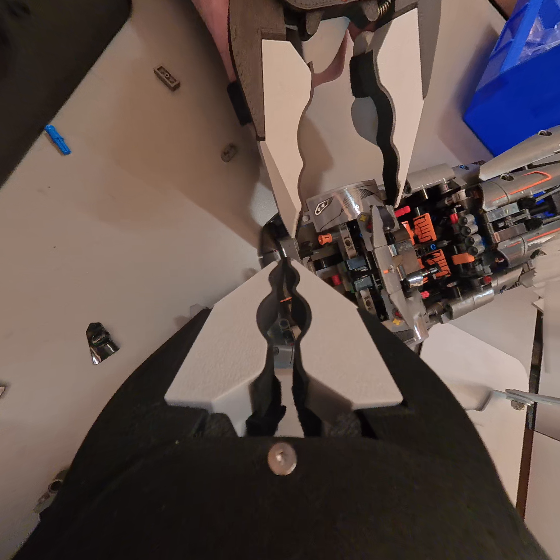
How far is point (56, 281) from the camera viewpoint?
0.487 ft

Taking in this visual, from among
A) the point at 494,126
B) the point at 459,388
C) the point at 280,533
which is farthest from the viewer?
the point at 494,126

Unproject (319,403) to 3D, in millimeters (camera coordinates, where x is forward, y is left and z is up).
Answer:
(70, -11, -35)

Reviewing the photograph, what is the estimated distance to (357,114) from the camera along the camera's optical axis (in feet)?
0.598

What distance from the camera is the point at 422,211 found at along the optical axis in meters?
0.214

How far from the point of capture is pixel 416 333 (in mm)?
169

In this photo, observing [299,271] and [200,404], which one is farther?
[299,271]

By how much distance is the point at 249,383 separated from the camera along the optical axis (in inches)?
2.65

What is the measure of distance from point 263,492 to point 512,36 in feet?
1.510

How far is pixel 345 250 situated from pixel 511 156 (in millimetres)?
159

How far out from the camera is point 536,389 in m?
0.291

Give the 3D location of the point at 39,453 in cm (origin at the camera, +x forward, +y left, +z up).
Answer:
(13.5, 12.9, -9.4)

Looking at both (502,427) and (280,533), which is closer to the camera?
(280,533)

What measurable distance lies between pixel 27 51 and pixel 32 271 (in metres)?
0.120

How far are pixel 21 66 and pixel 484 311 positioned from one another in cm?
41.8

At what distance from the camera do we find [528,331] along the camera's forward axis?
29.5 cm

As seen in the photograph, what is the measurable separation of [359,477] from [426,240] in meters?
0.212

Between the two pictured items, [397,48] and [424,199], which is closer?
[397,48]

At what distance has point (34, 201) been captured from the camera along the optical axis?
150mm

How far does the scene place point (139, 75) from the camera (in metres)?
0.179

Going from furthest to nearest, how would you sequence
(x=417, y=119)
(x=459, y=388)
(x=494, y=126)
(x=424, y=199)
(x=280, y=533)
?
(x=494, y=126)
(x=459, y=388)
(x=424, y=199)
(x=417, y=119)
(x=280, y=533)

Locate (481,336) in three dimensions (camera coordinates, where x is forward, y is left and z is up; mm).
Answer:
(265, -220, -62)

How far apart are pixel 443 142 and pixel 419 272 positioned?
0.666 feet
